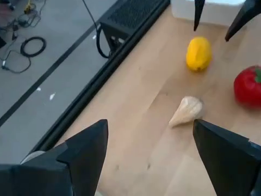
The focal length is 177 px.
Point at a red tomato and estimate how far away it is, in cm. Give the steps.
Pixel: (258, 85)
Endpoints: (258, 66), (260, 108)
Size in the image = √((260 - 258)² + (108 - 66)²) = 42 px
Real size ≈ 6.6 cm
Depth = focal length · real size / size in the image = 177 · 6.6 / 42 = 27.8 cm
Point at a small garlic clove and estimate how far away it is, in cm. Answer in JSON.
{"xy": [187, 110], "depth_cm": 28.8}
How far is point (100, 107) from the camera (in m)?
0.352
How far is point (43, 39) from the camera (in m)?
1.818
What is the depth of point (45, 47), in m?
1.754
